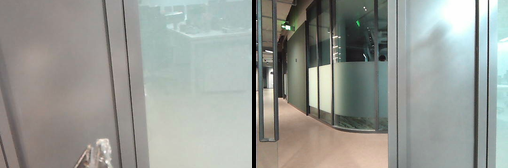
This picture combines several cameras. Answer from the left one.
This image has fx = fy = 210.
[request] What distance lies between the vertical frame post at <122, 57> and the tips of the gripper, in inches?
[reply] The gap is 10.3 in.
